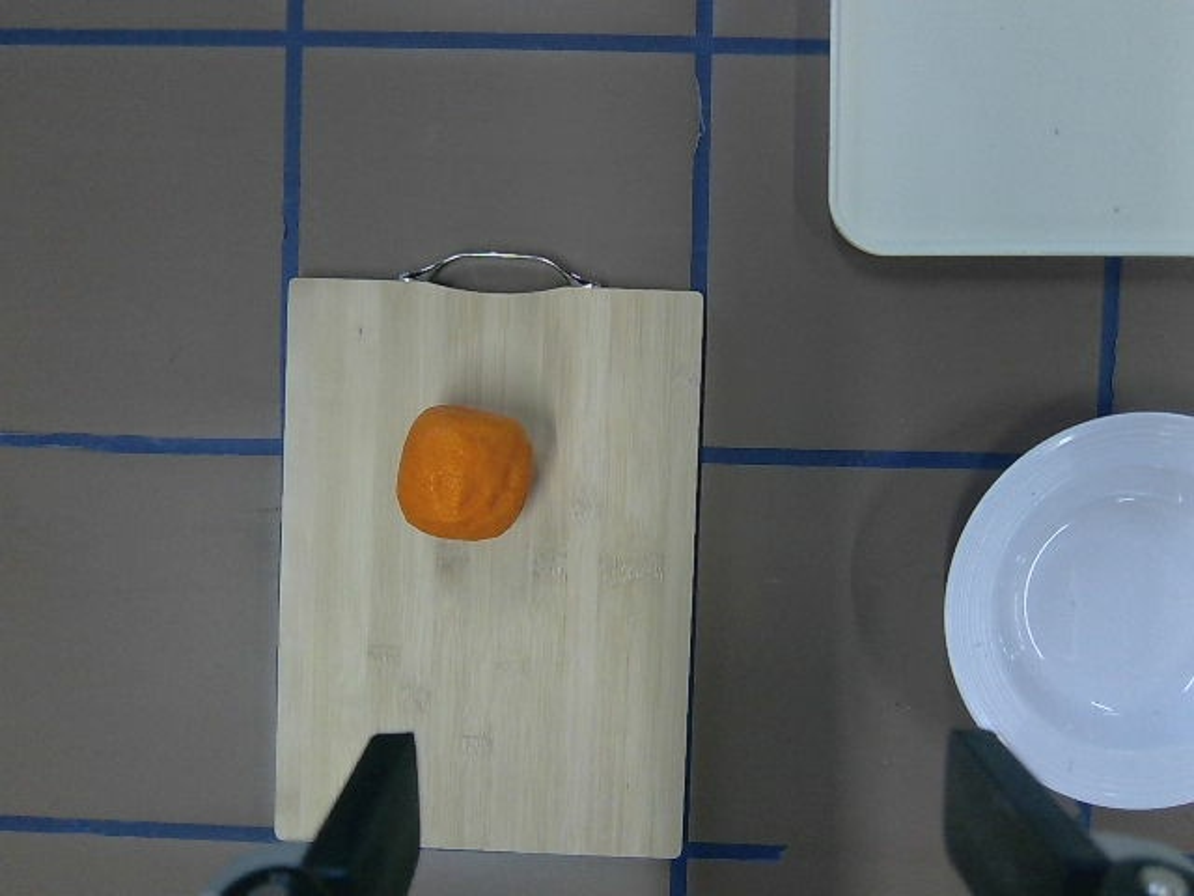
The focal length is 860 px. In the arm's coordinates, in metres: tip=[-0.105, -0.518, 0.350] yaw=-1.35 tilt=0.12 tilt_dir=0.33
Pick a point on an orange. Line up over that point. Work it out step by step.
Orange: pixel (467, 467)
Spot straight below the gripper: (636, 551)
Error right in the image ≈ -0.087 m
Error up in the image ≈ 0.052 m
Image right, in the arm's axes = (cos(yaw), sin(yaw)) = (cos(-1.35), sin(-1.35)) = (0.219, -0.976)
Image up, in the arm's axes = (-sin(yaw), cos(yaw)) = (0.976, 0.219)
Move = error right × image right + error up × image up = -0.087 × (0.219, -0.976) + 0.052 × (0.976, 0.219) = (0.032, 0.096) m
New position = tip + move = (-0.105, -0.518) + (0.032, 0.096) = (-0.073, -0.422) m
Length of the move = √(0.032² + 0.096²) = 0.101 m
Lined up before moving (within 0.02 m)? 0.101 ≥ 0.02, so no
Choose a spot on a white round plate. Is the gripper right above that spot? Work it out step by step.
White round plate: pixel (1071, 570)
Spot straight below the gripper: (636, 551)
Error right in the image ≈ 0.257 m
Error up in the image ≈ -0.017 m
Image right, in the arm's axes = (cos(yaw), sin(yaw)) = (cos(-1.35), sin(-1.35)) = (0.219, -0.976)
Image up, in the arm's axes = (-sin(yaw), cos(yaw)) = (0.976, 0.219)
Move = error right × image right + error up × image up = 0.257 × (0.219, -0.976) + (-0.017) × (0.976, 0.219) = (0.040, -0.255) m
New position = tip + move = (-0.105, -0.518) + (0.040, -0.255) = (-0.065, -0.773) m
Length of the move = √(0.040² + (-0.255)²) = 0.258 m
Lined up (within 0.02 m)? 0.258 ≥ 0.02, so no
